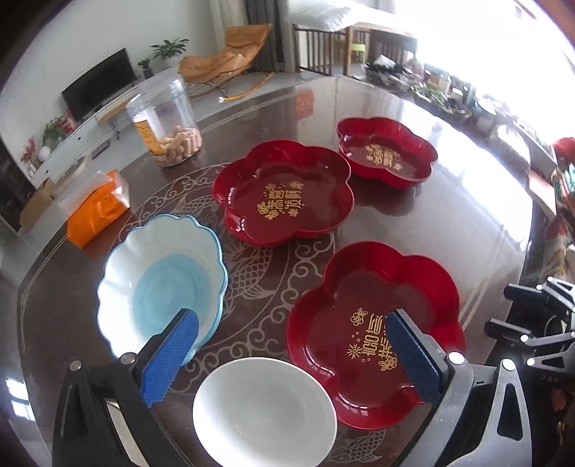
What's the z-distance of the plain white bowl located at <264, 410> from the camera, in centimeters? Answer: Close to 15.8 centimeters.
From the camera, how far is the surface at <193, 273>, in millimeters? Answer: 240 millimeters.
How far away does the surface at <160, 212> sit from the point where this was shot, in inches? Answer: It's roughly 12.1 inches from the lens.
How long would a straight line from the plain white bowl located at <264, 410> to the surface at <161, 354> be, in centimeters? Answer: About 13.9 centimeters apart.
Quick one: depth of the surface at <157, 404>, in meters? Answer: The depth is 0.172 meters.
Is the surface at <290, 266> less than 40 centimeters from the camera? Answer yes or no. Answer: Yes
